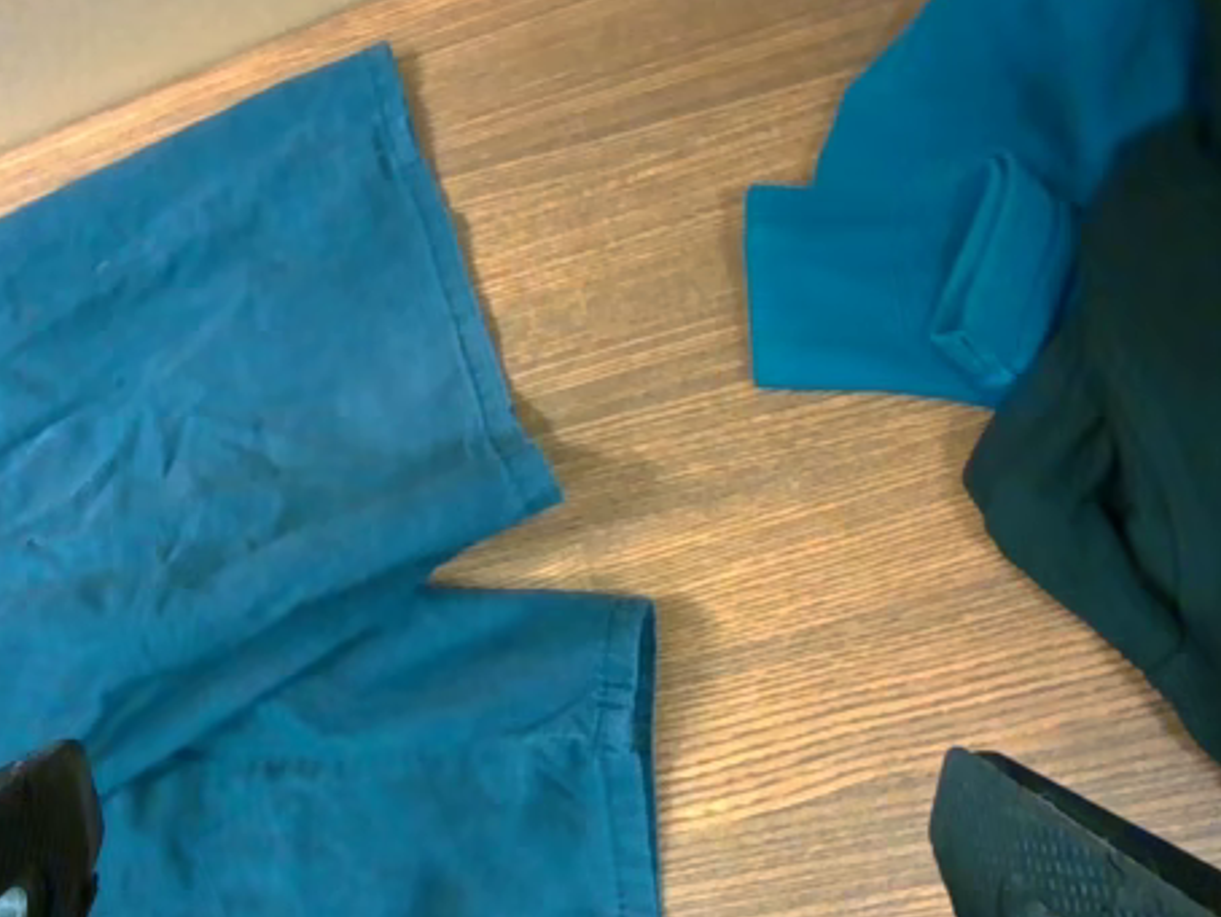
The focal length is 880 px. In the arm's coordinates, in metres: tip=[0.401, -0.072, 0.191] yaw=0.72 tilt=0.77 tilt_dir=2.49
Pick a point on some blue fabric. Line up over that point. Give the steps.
Blue fabric: at (910, 256)
Going straight down, the gripper lands at: (653, 771)
Gap right in the picture ≈ 0.097 m
Gap up in the picture ≈ 0.170 m
Picture right, in the arm's axes = (cos(yaw), sin(yaw)) = (cos(0.72), sin(0.72)) = (0.752, 0.659)
Picture up, in the arm's axes = (-sin(yaw), cos(yaw)) = (-0.659, 0.752)
Move = gap right × picture right + gap up × picture up = 0.097 × (0.752, 0.659) + 0.170 × (-0.659, 0.752) = (-0.039, 0.192) m
New position = tip + move = (0.401, -0.072) + (-0.039, 0.192) = (0.362, 0.120) m
Length of the move = √((-0.039)² + 0.192²) = 0.196 m
Lined up already (within 0.02 m)? 0.196 ≥ 0.02, so no
